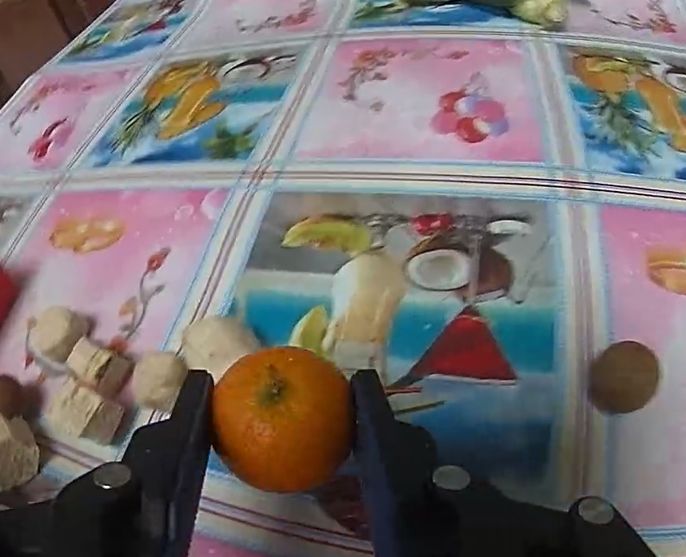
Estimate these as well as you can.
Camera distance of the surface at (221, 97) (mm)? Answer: 292 millimeters
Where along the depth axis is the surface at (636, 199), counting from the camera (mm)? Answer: 187 millimeters
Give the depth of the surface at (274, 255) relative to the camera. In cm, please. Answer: 20.3 centimeters
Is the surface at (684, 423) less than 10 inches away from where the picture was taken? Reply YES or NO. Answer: YES
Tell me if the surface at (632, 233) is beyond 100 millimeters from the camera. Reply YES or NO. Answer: YES
